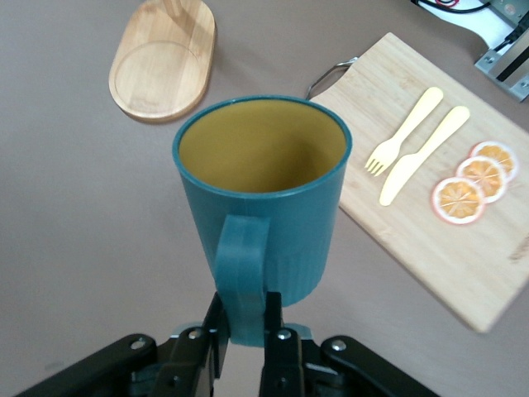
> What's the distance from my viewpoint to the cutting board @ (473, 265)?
roughly 36.0 cm
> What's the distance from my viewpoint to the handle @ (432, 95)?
roughly 41.5 cm
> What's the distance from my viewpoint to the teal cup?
roughly 19.2 cm
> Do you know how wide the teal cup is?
roughly 6.6 cm
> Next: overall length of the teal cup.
roughly 11.3 cm
